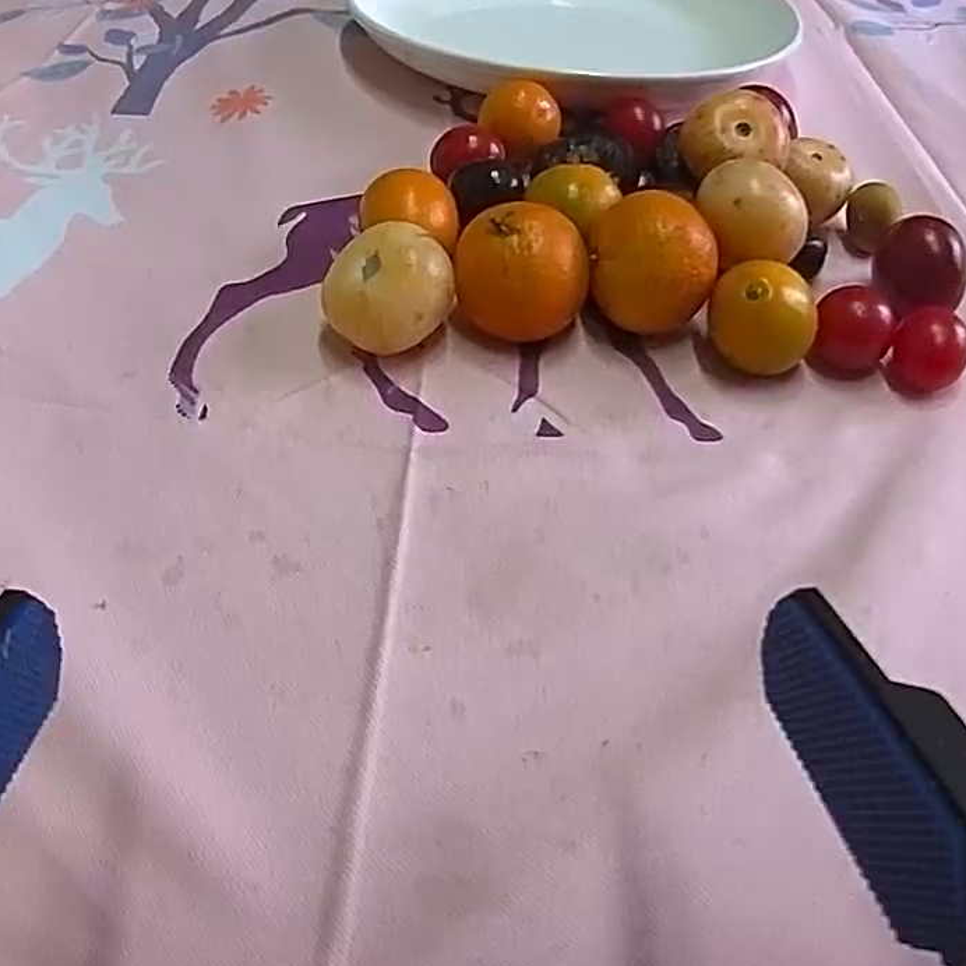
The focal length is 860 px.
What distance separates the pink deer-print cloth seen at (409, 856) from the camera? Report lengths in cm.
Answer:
Around 16.4 centimetres.
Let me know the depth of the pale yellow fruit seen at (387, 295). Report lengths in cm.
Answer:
Roughly 26.7 centimetres from the viewpoint.
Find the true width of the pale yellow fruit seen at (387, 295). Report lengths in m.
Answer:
Close to 0.043 metres.
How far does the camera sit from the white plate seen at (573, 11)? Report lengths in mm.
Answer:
Depth: 490 millimetres.
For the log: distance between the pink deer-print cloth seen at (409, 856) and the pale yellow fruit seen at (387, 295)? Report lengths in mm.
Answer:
It's about 165 millimetres.
